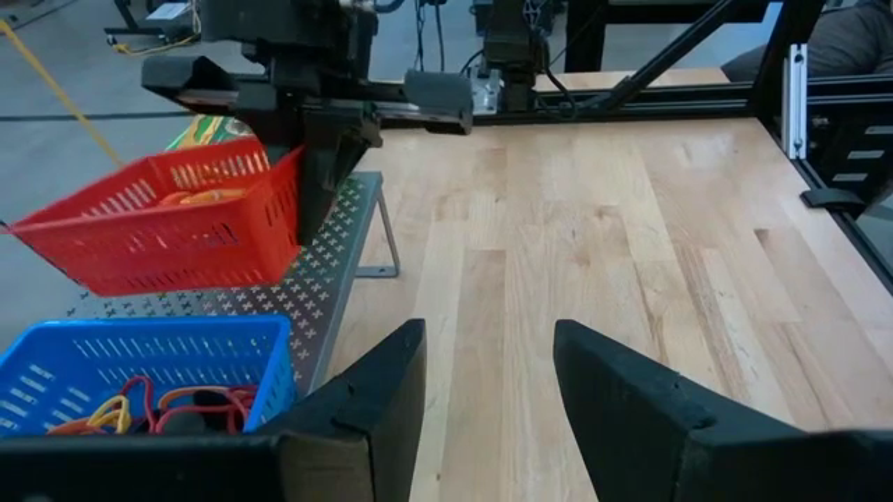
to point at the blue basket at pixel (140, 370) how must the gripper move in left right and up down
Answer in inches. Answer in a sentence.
You'd go 7.5 in to the left and 3.8 in down.

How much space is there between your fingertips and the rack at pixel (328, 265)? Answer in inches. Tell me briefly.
Roughly 9.9 in.

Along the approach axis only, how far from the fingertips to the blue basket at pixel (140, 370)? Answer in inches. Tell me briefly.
Still 4.9 in.

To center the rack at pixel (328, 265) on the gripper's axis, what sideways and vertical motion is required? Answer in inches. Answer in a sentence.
In the end effector's frame, pointing the fingers straight at the rack at pixel (328, 265) calls for a shift of 4.0 in to the left and 2.7 in down.

